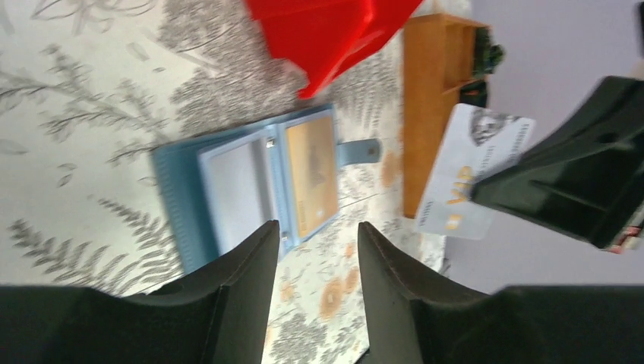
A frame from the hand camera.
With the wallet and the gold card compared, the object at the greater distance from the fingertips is the gold card.
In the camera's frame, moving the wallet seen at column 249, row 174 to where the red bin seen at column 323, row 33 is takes 0.04 meters to the right, 0.08 meters up and 0.02 meters back.
